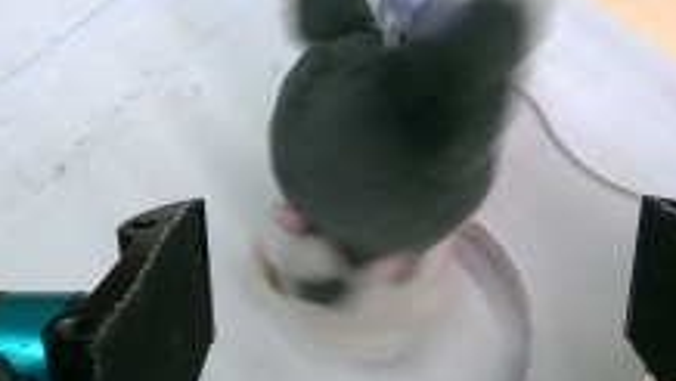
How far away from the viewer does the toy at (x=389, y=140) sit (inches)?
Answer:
The toy at (x=389, y=140) lies at roughly 5.8 in from the camera.
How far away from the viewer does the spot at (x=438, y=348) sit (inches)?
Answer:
The spot at (x=438, y=348) lies at roughly 8.8 in from the camera.
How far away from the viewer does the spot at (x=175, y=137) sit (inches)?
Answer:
The spot at (x=175, y=137) lies at roughly 11.0 in from the camera.
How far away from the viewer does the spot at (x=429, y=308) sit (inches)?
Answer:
The spot at (x=429, y=308) lies at roughly 8.9 in from the camera.
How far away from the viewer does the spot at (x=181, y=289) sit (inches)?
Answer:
The spot at (x=181, y=289) lies at roughly 3.7 in from the camera.
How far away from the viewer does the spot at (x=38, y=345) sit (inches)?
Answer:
The spot at (x=38, y=345) lies at roughly 2.9 in from the camera.
